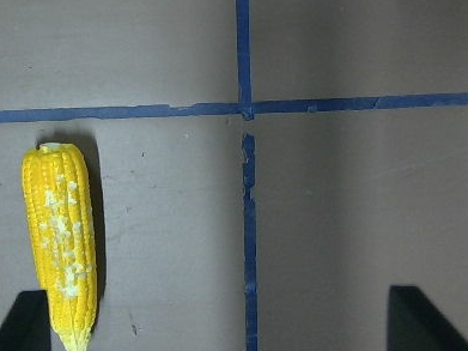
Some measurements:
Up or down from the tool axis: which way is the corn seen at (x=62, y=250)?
Move down.
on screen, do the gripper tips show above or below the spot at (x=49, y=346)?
The gripper tips appear above the spot at (x=49, y=346) in the camera image.
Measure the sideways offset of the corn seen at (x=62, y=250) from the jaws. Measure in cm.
Around 9.4 cm left.
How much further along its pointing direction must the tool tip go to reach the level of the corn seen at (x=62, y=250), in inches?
9.9 in along the approach axis.
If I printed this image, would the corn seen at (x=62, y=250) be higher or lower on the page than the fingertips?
In the image, the corn seen at (x=62, y=250) appears higher than the fingertips.
